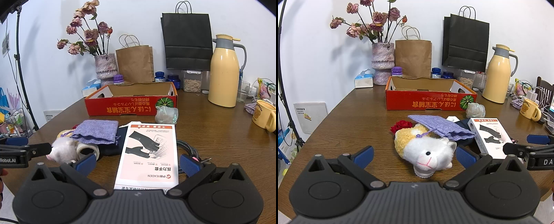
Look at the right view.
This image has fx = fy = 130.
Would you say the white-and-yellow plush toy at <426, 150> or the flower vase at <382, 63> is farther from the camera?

The flower vase sits farther back.

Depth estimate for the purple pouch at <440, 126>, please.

It's 23.6 cm away.

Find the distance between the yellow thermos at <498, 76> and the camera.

52.4 cm from the camera.

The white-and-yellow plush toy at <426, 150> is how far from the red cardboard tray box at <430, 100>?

Around 26.0 cm.

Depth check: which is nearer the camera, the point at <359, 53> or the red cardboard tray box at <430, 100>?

The red cardboard tray box at <430, 100> is closer to the camera.

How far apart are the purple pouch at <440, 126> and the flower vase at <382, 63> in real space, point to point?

That's roughly 52.5 cm.

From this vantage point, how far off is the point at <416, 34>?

Estimated at 65.8 cm.

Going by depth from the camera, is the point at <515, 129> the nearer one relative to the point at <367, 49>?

yes

